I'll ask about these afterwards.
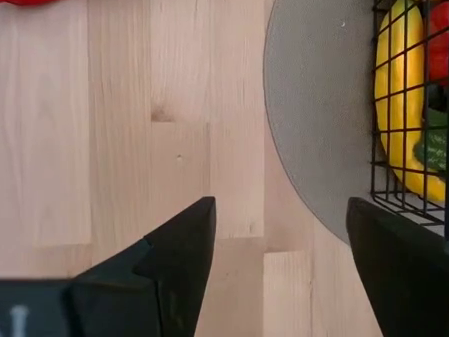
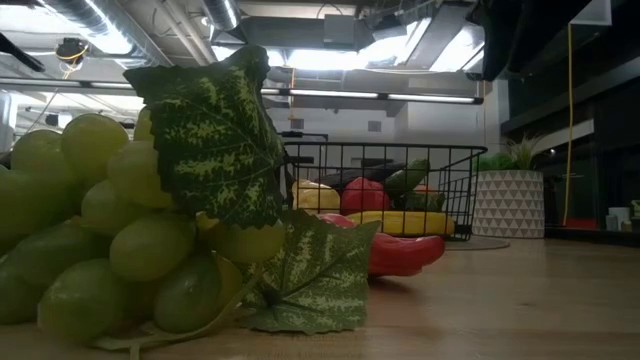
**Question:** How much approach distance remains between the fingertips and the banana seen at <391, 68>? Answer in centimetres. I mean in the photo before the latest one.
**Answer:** 18.8 cm

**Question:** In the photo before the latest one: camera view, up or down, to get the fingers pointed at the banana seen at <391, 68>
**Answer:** Up

